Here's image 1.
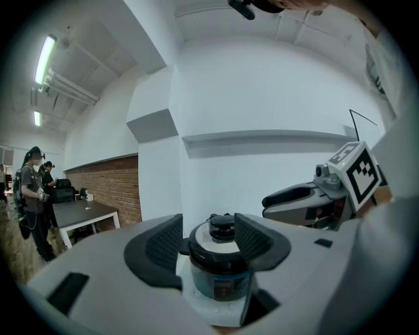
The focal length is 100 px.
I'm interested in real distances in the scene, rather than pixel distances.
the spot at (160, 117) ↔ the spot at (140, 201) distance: 68.4 centimeters.
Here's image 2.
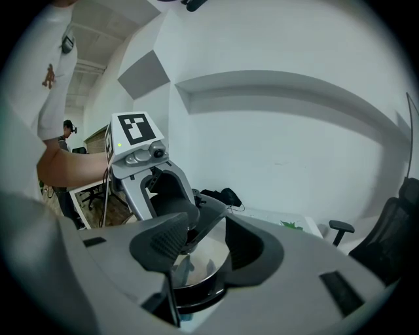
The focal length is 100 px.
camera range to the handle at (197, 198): 20.2 centimeters.
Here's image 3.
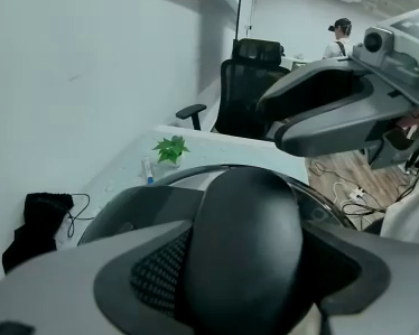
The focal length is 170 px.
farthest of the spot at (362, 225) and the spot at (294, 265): The spot at (362, 225).
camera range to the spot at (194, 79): 124.1 centimeters.
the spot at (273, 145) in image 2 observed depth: 48.6 centimeters.
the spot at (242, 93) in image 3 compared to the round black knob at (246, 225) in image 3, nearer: The round black knob at (246, 225) in image 3.
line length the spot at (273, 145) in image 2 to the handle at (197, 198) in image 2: 50.6 centimeters.
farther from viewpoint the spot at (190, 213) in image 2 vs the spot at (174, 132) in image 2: The spot at (174, 132) in image 2.
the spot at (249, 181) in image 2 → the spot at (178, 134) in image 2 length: 51.5 centimeters.
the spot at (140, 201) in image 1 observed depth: 70.6 centimeters.
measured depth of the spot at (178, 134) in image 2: 56.7 centimeters.
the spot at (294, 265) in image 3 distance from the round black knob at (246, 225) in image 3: 3.6 centimeters.
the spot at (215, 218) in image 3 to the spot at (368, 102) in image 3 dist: 12.6 centimeters.
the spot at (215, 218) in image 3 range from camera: 10.6 centimeters.
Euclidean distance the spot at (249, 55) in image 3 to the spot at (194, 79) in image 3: 47.7 centimeters.
